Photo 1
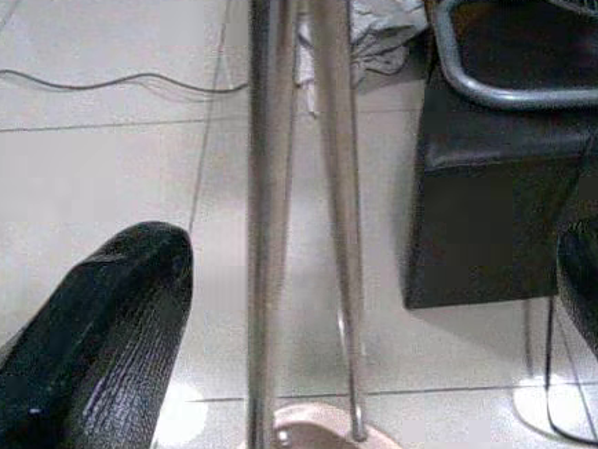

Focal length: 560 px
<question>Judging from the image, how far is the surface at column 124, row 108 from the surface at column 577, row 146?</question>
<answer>87.7 cm</answer>
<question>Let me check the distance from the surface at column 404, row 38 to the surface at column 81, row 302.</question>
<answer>110.0 cm</answer>
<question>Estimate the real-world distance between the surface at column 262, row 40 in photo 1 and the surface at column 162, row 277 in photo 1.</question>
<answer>11.3 cm</answer>
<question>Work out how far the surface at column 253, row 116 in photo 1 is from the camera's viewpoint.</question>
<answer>20.1 cm</answer>
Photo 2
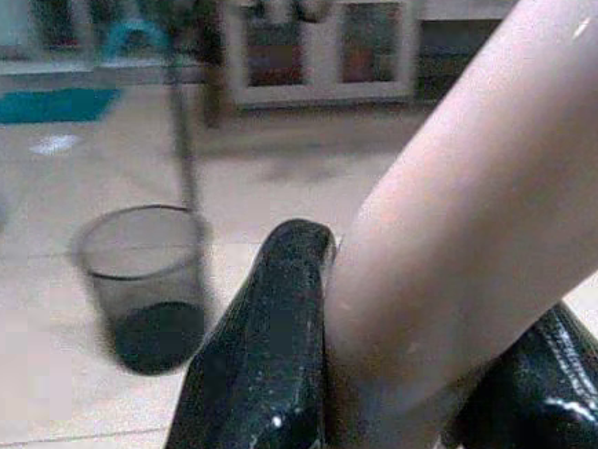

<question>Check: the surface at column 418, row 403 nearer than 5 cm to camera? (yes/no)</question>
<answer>No</answer>
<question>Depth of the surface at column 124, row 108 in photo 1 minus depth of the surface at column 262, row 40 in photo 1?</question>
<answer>96.2 cm</answer>
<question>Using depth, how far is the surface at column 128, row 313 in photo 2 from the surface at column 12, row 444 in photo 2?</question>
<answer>27.5 cm</answer>
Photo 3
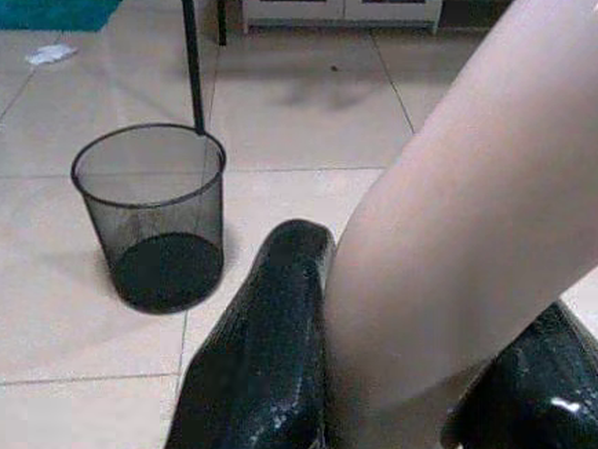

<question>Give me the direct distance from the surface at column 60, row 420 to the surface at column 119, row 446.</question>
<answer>10.0 cm</answer>
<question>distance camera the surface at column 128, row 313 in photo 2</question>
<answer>98.9 cm</answer>
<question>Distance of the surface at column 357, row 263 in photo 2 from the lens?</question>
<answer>6.3 cm</answer>
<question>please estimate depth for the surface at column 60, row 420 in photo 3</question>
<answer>81.8 cm</answer>
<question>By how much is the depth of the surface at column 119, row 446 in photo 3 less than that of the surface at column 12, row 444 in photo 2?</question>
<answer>18.4 cm</answer>
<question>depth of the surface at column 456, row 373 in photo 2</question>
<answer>6.5 cm</answer>
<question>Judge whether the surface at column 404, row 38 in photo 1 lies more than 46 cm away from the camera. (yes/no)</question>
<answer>Yes</answer>
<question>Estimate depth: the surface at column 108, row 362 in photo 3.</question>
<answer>88.5 cm</answer>
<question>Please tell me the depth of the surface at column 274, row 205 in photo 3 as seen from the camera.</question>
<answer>116.6 cm</answer>
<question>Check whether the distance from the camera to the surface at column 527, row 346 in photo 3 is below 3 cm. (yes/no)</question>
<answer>No</answer>
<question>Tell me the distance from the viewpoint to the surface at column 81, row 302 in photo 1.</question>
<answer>7.3 cm</answer>
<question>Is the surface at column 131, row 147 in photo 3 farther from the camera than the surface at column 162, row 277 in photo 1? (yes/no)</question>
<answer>Yes</answer>
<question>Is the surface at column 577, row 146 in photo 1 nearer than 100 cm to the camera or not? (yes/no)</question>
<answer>Yes</answer>
